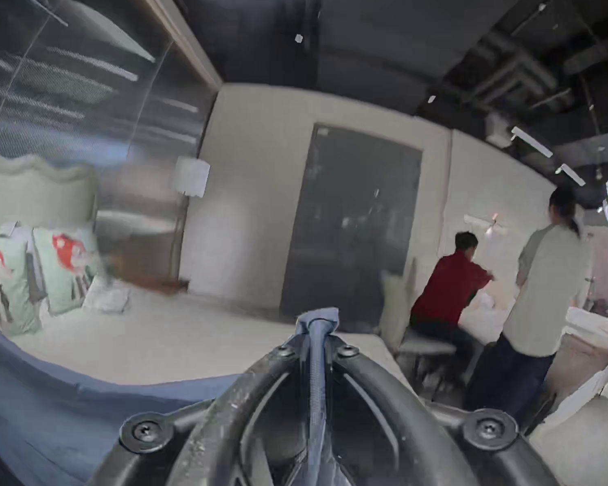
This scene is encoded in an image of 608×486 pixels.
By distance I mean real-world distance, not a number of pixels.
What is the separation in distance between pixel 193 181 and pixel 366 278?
2.162 m

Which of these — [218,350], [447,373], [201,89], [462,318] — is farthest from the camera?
[201,89]

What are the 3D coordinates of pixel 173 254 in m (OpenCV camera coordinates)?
(-1.517, 0.130, 2.426)

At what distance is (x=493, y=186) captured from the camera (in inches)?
100.39

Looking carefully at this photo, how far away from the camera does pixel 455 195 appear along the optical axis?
2.577 m

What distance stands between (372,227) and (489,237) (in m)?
1.831

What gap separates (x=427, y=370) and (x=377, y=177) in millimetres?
2134

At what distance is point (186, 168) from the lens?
1839mm

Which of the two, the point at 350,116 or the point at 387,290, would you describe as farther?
the point at 350,116

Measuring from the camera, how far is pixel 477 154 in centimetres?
252.9

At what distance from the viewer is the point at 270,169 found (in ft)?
8.571

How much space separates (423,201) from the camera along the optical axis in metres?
2.619

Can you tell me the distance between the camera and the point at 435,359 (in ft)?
4.031

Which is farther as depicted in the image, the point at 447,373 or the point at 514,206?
the point at 514,206

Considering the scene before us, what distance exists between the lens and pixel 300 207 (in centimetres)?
264.5

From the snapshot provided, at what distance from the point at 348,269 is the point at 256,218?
4.061ft

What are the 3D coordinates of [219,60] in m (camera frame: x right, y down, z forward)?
(-1.212, -2.511, 2.422)

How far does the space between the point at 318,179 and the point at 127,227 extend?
2.053 meters

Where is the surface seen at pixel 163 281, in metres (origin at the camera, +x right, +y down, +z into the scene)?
(-1.061, 0.287, 1.529)

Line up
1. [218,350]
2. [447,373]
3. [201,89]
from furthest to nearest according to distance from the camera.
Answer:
[201,89]
[447,373]
[218,350]

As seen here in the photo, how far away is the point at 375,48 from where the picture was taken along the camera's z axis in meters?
1.544

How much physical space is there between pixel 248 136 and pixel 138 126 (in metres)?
1.369

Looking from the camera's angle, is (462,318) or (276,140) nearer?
(462,318)
